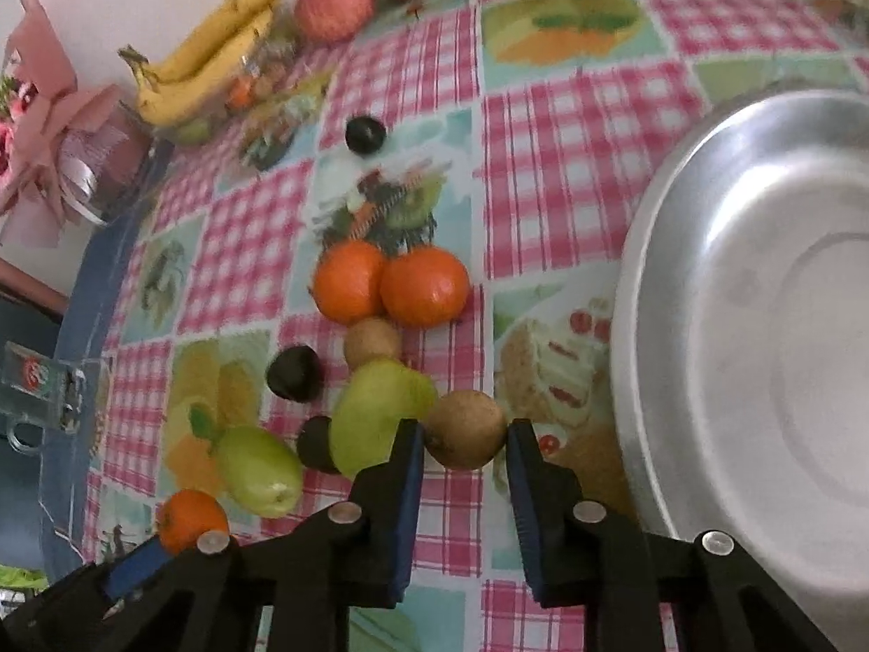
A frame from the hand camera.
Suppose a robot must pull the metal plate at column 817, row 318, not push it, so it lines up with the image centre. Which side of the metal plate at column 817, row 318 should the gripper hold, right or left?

left

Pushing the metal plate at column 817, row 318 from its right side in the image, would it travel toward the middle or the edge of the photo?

the middle

